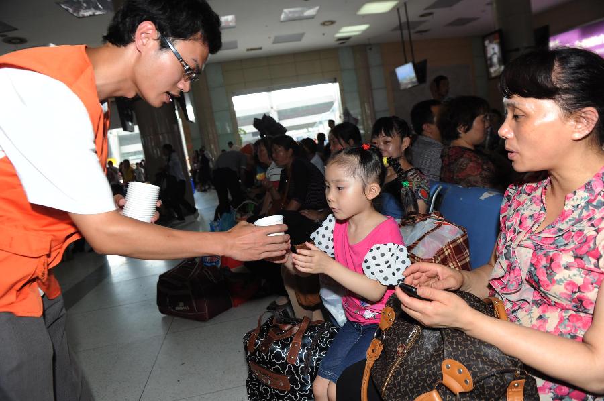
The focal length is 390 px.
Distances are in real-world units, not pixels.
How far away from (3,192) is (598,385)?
1.74 meters

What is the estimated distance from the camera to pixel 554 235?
1.22m

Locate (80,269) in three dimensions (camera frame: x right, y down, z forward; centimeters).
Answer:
(-351, 110, 626)

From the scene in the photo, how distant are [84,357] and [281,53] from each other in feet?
48.6

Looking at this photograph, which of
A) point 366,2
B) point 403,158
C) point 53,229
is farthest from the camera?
point 366,2

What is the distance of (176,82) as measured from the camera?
59.4 inches

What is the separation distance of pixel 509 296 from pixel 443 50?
741 inches

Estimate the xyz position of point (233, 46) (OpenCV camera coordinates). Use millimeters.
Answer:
(-2347, -5255, 13445)

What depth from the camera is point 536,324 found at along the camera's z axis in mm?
1229

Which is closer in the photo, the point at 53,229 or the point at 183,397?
the point at 53,229

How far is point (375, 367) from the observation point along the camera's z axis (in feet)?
4.48

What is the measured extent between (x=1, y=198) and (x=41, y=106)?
303 millimetres

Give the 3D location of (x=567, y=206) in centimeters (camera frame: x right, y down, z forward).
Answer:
(82, 2, 122)

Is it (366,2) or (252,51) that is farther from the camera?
(252,51)

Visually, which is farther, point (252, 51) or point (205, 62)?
point (252, 51)

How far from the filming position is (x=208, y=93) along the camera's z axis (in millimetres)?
15719

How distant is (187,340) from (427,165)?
2.64m

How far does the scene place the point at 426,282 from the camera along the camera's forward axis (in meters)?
1.50

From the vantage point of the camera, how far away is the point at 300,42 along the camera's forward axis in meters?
14.7

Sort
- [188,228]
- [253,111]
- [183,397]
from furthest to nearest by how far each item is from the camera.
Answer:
[253,111] > [188,228] > [183,397]

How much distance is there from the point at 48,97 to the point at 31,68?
99mm

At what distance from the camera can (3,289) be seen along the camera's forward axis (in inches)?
44.8

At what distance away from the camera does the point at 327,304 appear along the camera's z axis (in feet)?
7.15
